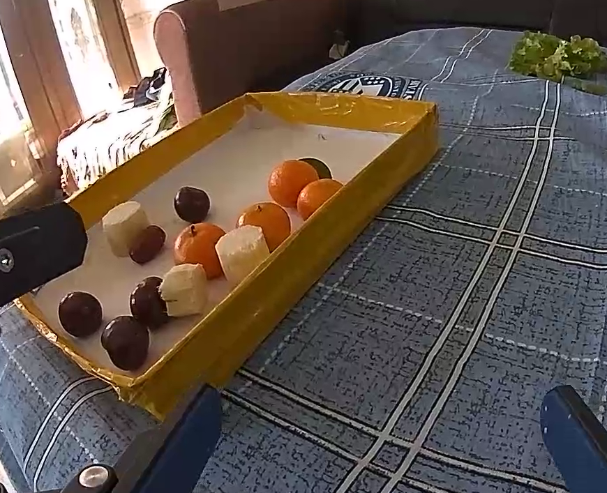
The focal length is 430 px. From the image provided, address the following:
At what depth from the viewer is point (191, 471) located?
89mm

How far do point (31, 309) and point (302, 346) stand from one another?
0.639 ft

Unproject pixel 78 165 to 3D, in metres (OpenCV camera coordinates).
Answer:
(-1.354, -0.483, 2.274)

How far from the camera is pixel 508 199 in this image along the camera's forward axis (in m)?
0.271

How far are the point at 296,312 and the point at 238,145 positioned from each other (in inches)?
9.66

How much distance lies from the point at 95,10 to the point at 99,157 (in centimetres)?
153.1

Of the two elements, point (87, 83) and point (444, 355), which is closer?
point (444, 355)

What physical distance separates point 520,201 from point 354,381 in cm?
17.6

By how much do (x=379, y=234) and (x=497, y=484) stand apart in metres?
0.171

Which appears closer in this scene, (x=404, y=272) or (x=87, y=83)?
(x=404, y=272)

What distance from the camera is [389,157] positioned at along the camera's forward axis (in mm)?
276

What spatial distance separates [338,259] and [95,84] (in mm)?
3319

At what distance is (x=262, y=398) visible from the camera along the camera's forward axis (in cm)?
18.9

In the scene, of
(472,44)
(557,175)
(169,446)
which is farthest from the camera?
(472,44)

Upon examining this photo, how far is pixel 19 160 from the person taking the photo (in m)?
2.560

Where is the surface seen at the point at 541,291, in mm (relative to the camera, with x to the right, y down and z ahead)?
(124, 23, 199)

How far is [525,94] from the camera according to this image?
16.13 inches

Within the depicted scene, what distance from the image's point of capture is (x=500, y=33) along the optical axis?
64.1cm

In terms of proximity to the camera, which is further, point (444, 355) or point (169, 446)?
point (444, 355)

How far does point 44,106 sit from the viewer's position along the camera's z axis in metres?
2.564

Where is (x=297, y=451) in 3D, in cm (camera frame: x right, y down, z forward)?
(-0.5, 8.3, 16.0)

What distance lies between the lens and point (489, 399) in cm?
16.2

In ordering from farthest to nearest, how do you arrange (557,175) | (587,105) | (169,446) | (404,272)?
(587,105) → (557,175) → (404,272) → (169,446)
